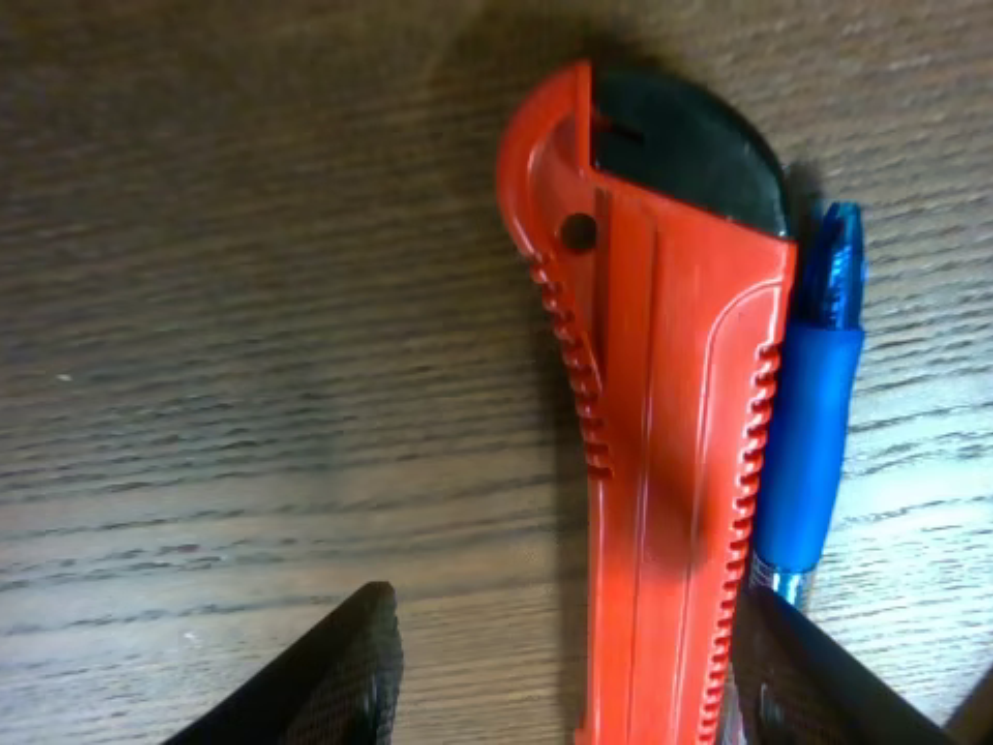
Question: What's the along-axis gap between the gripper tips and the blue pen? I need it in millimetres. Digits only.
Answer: 16

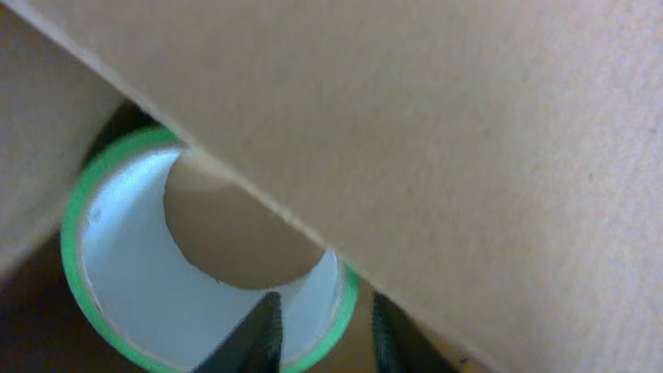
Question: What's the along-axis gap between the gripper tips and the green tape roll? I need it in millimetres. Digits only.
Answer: 21

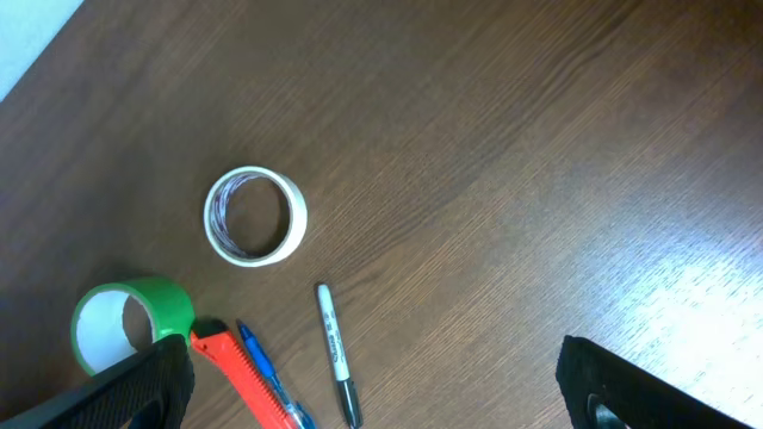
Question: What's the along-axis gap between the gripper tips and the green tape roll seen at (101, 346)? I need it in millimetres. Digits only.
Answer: 202

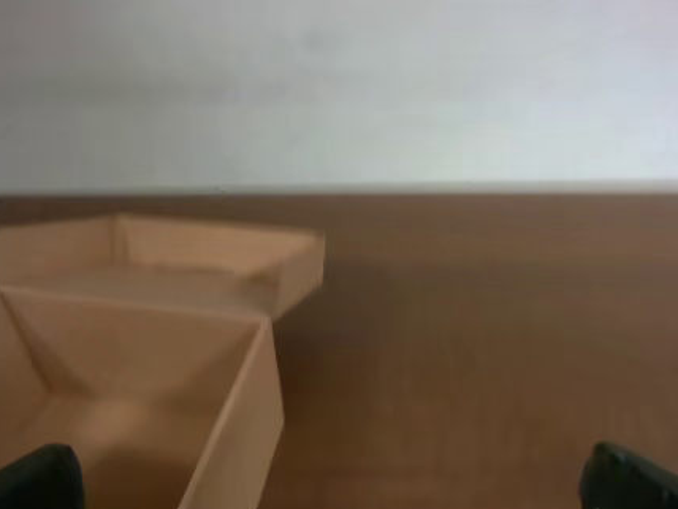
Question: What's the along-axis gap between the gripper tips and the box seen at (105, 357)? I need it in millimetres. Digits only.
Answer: 225

